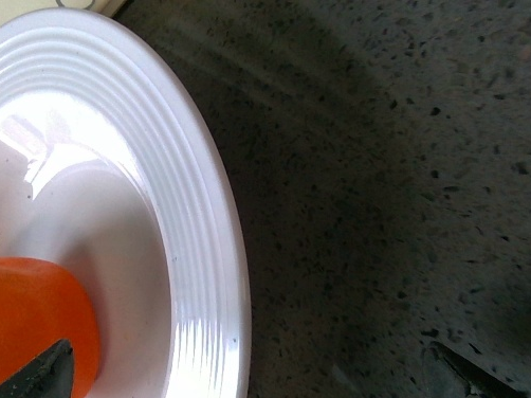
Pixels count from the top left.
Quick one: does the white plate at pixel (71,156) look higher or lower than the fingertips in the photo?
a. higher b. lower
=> a.
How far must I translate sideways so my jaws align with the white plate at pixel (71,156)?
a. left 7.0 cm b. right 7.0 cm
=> a.
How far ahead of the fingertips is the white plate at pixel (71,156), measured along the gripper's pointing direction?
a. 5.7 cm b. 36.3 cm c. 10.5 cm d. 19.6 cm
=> c.
